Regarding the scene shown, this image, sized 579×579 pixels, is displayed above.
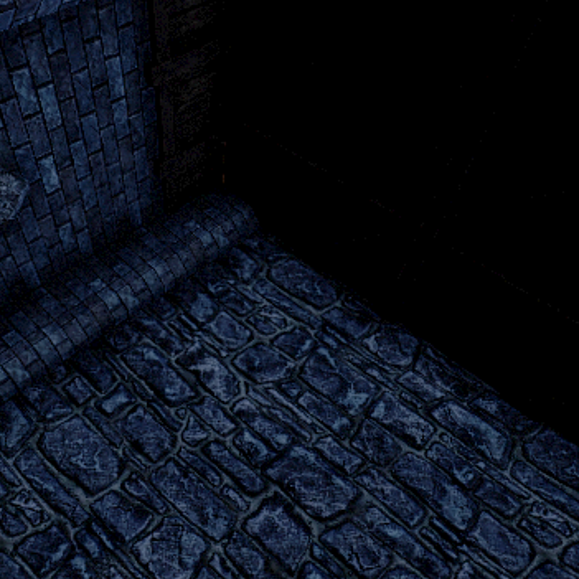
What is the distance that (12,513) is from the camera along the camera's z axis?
442cm

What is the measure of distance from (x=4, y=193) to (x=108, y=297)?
1.59 meters

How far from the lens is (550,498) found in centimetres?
534

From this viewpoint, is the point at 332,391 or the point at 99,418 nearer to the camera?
the point at 99,418

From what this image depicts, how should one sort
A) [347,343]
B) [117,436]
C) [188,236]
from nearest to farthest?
1. [117,436]
2. [347,343]
3. [188,236]

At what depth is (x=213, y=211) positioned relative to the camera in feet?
23.2

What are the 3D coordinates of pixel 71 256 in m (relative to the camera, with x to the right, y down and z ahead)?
(-2.57, -0.37, 6.01)

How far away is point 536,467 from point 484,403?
82 centimetres

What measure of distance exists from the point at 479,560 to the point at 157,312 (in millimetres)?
4259

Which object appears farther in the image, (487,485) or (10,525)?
(487,485)

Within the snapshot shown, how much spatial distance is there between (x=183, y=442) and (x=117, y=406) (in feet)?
2.74

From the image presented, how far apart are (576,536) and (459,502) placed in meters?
1.08

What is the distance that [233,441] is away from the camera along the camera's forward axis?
5.26 m

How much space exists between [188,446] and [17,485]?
67.6 inches

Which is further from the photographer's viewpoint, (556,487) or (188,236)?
(188,236)

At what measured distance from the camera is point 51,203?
541cm

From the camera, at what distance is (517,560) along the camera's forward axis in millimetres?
4872

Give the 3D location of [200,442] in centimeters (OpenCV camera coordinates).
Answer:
(-93, 159, 519)

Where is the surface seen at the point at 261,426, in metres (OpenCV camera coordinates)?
(-0.31, 1.46, 5.42)

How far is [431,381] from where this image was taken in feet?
20.0

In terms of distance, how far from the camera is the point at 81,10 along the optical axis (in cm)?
468

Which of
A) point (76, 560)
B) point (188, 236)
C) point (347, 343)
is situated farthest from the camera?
point (188, 236)

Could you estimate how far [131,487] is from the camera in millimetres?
4769
